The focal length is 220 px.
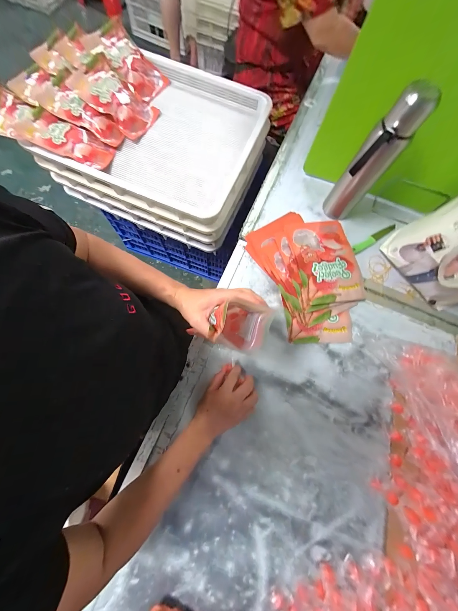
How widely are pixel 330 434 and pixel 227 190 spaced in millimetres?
666

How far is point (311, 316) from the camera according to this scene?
0.519 meters

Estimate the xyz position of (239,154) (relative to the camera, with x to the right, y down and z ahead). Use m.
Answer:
(0.033, -0.440, 0.636)

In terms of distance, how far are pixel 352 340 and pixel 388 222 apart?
359 millimetres

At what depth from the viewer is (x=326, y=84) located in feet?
2.407

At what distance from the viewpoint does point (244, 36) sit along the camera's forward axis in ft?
2.387

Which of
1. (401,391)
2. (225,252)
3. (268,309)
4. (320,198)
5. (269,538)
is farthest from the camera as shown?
(225,252)

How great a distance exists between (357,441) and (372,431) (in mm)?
43

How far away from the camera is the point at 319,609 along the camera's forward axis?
37.6 centimetres

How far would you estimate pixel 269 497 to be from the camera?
1.413 ft

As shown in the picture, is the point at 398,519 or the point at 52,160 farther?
the point at 52,160

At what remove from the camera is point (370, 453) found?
0.454 meters

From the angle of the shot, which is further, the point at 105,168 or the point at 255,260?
the point at 105,168

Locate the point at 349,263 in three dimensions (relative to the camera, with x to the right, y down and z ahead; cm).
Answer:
(30.7, -10.5, 54.8)

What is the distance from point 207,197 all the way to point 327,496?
78.4 centimetres

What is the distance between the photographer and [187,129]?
2.309 ft

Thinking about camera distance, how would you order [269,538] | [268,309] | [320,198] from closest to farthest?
[268,309] < [269,538] < [320,198]

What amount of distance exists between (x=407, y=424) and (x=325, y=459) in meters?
0.189

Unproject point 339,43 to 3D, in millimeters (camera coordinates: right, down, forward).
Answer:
(326, -765, 635)

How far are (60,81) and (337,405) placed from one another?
3.692ft

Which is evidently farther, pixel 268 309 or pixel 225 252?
pixel 225 252

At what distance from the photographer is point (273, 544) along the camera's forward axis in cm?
40.8

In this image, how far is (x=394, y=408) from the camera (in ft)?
1.577
